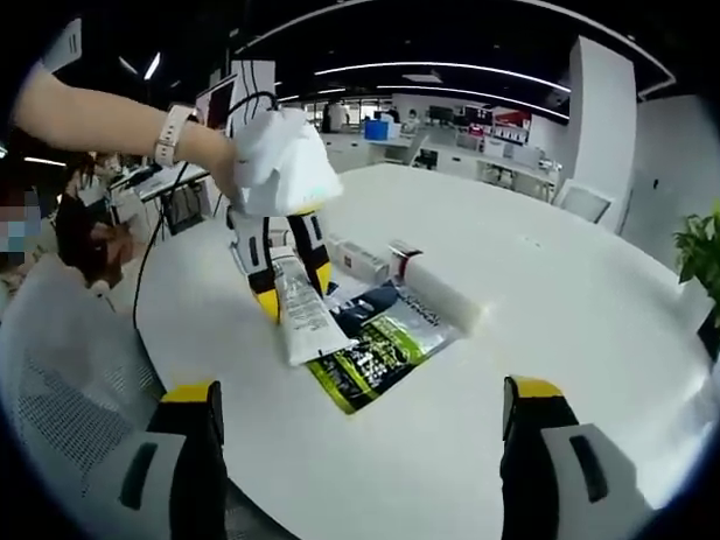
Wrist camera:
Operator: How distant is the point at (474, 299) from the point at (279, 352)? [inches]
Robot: 8.1 inches
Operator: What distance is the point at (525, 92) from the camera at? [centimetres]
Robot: 333.4 centimetres
